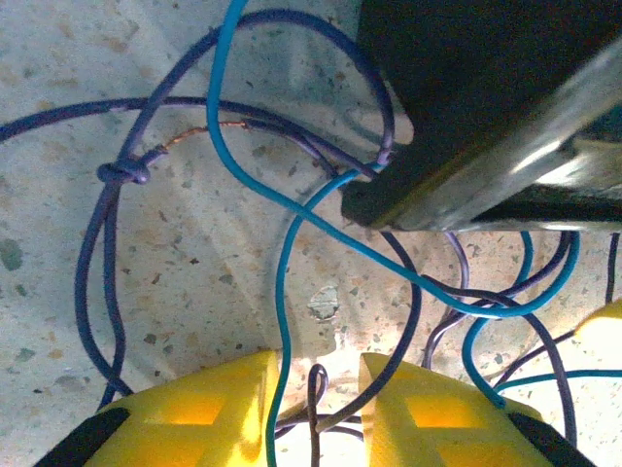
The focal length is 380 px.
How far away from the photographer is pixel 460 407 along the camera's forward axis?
6.8cm

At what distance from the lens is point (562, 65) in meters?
0.031

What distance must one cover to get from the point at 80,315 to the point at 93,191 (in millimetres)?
23

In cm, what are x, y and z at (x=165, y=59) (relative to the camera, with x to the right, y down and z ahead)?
(-2.5, -3.0, 6.5)

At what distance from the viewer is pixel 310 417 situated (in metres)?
0.094

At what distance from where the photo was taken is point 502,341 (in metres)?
0.124

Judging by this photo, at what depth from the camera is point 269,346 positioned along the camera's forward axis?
0.297 ft

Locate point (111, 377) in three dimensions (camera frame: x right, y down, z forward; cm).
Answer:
(-3.9, 2.8, 7.3)

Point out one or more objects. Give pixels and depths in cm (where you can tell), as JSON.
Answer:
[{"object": "knot", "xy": [124, 174], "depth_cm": 6.4}, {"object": "bare copper strand", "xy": [183, 136]}]

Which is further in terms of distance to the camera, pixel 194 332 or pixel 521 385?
pixel 521 385

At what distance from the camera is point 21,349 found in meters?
0.070

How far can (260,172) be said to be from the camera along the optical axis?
7.7cm

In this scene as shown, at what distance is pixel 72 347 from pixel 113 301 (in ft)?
0.044

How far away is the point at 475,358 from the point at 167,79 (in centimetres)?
11.7

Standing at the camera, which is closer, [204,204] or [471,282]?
[204,204]

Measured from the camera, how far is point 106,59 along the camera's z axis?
0.062 meters

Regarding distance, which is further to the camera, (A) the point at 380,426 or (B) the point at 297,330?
(B) the point at 297,330

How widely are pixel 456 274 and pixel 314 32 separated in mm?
73
